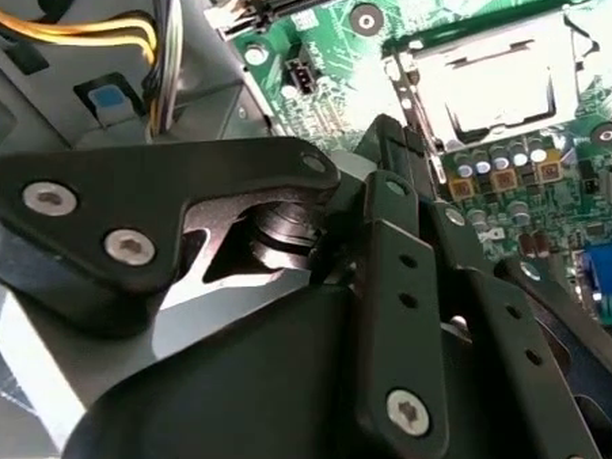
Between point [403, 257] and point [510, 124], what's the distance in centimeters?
13.1 cm
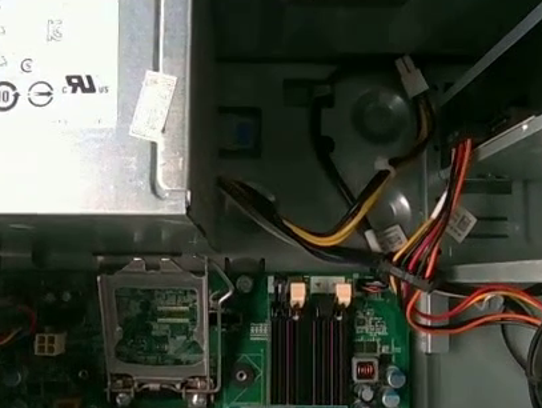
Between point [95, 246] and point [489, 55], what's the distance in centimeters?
17.4 cm
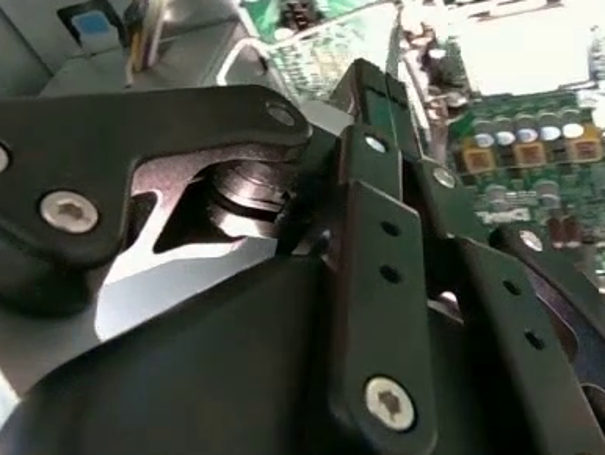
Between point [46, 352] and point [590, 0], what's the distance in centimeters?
17.2 cm
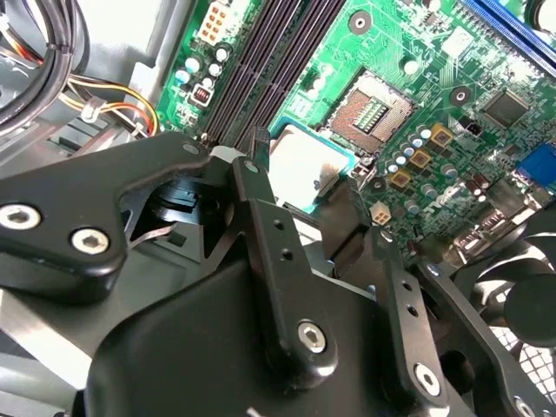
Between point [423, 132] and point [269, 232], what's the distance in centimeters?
16.3 cm
